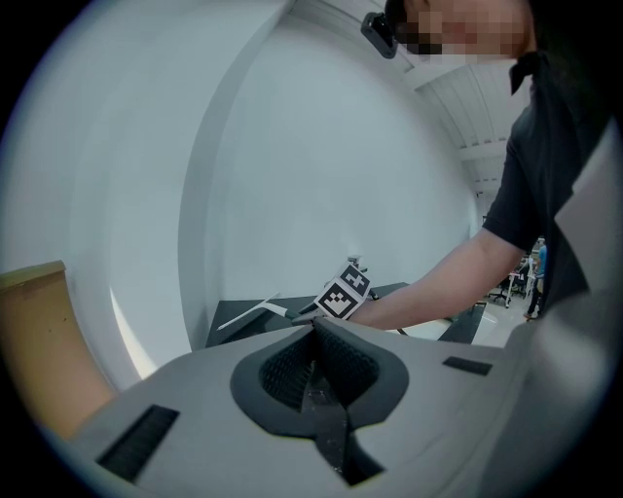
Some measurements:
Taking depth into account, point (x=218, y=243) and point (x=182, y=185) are 0.23 meters apart.
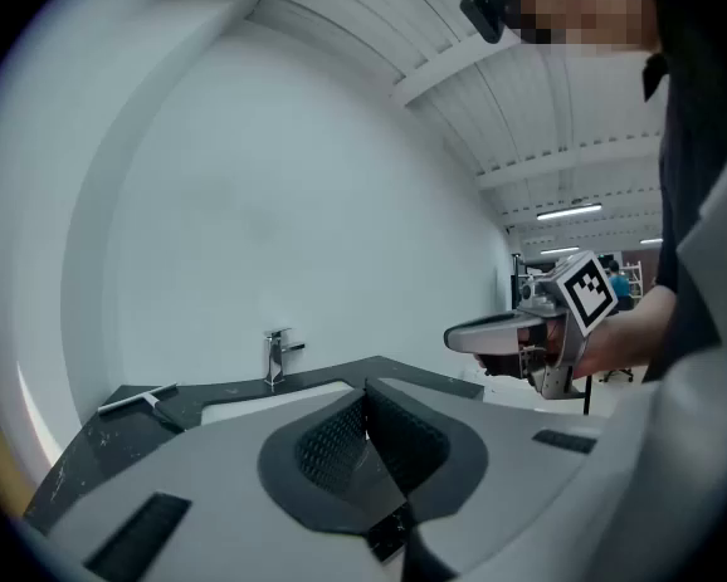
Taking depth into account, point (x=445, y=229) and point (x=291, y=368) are 1.27 meters apart.
